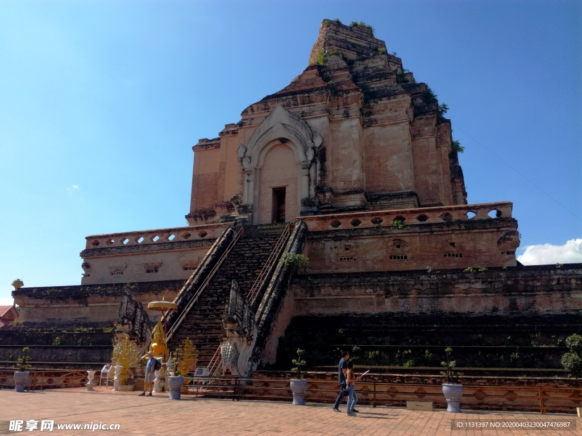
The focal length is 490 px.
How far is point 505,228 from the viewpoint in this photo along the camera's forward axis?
15.5m

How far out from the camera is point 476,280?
14.0 metres

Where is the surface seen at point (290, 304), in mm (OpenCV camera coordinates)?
(-26, 2693, 15289)

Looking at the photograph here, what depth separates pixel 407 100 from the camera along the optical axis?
22.8 m

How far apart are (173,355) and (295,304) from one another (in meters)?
4.24

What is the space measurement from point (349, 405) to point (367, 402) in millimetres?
1503

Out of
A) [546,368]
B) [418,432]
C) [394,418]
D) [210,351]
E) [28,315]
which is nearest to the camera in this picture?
[418,432]

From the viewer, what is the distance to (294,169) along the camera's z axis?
22641 millimetres

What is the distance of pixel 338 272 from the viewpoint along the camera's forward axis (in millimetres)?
17172

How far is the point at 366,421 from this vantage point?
818cm

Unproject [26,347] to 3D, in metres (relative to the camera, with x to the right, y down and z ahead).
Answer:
(-9.14, 4.48, 17.03)

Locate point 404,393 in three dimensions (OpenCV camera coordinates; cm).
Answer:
(227, 350, 981)

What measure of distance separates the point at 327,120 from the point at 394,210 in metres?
7.38

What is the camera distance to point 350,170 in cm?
2184

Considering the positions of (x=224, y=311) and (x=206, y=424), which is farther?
(x=224, y=311)

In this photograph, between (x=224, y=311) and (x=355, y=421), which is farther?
(x=224, y=311)

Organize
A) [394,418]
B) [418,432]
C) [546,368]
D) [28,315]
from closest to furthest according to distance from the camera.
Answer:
[418,432]
[394,418]
[546,368]
[28,315]

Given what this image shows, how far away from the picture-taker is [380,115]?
76.4 ft

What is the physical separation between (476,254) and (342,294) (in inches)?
177

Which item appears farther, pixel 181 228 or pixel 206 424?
pixel 181 228

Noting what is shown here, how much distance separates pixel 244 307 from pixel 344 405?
3.55m

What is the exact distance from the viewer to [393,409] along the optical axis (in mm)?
9711

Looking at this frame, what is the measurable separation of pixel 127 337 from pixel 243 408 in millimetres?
5144
